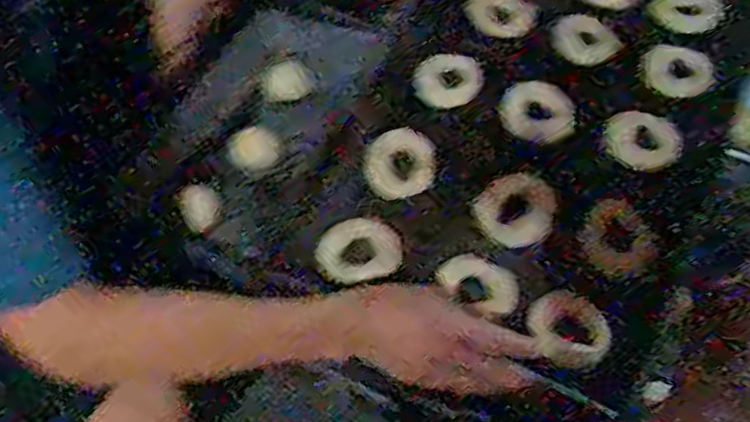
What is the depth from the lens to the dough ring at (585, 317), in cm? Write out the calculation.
Opposite edges: (527, 328), (610, 328)
True size parallel to the image plane ≈ 7.8 cm
Apparent size = 610 - 527 = 83 px
Focal length ≈ 780 px
Depth = focal length * true size / apparent size = 780 * 7.8 / 83 = 73.3 cm
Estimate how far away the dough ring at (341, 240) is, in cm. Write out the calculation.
Opposite edges: (314, 251), (402, 251)
True size parallel to the image plane ≈ 9.0 cm
Apparent size = 402 - 314 = 88 px
Depth = focal length * true size / apparent size = 780 * 9.0 / 88 = 79.8 cm
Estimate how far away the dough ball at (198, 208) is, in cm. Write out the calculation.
Opposite edges: (198, 184), (198, 232)
True size parallel to the image plane ≈ 5.3 cm
Apparent size = 232 - 184 = 48 px
Depth = focal length * true size / apparent size = 780 * 5.3 / 48 = 86.1 cm
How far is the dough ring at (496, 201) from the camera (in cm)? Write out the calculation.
Opposite edges: (471, 210), (556, 210)
True size parallel to the image plane ≈ 8.7 cm
Apparent size = 556 - 471 = 85 px
Depth = focal length * true size / apparent size = 780 * 8.7 / 85 = 79.8 cm
